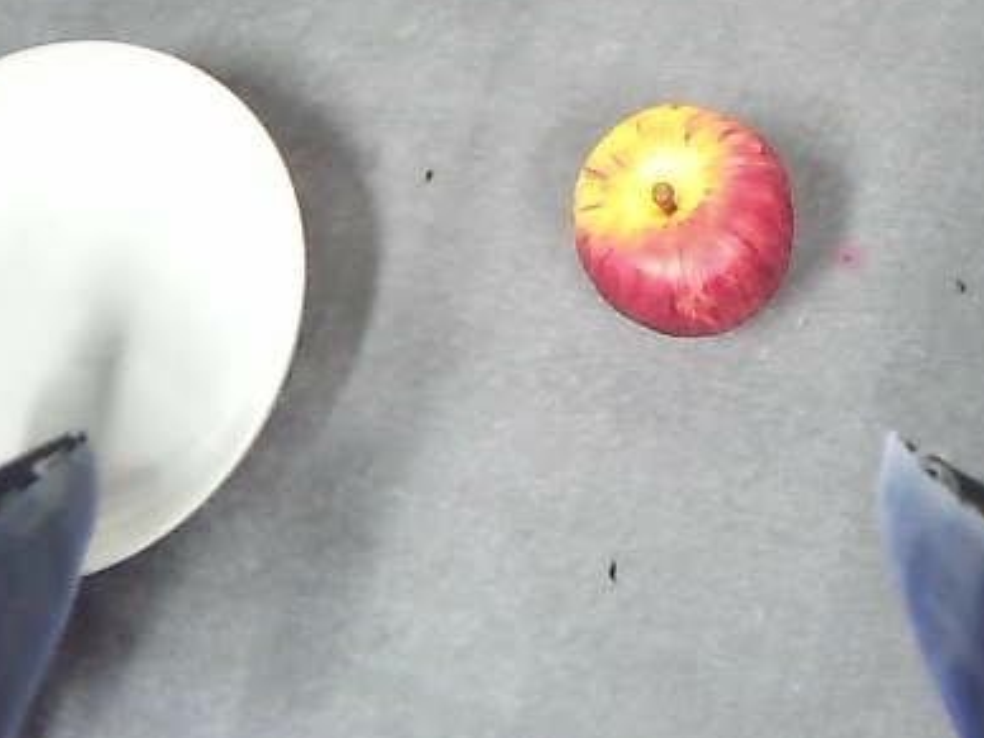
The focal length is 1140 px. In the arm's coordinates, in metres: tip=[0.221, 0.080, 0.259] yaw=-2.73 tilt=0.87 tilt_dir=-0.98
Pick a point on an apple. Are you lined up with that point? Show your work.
Apple: pixel (686, 219)
Spot straight below the gripper: (668, 704)
Error right in the image ~ 0.017 m
Error up in the image ~ 0.129 m
Image right, in the arm's axes = (cos(yaw), sin(yaw)) = (cos(-2.73), sin(-2.73)) = (-0.916, -0.400)
Image up, in the arm's axes = (-sin(yaw), cos(yaw)) = (0.400, -0.916)
Move = error right * image right + error up * image up = 0.017 * (-0.916, -0.400) + 0.129 * (0.400, -0.916) = (0.036, -0.125) m
Goal = tip + move = (0.221, 0.080) + (0.036, -0.125) = (0.257, -0.045) m
Distance to move = sqrt(0.036**2 + (-0.125)**2) = 0.130 m
Lined up (within 0.02 m)? 0.130 >= 0.02, so no
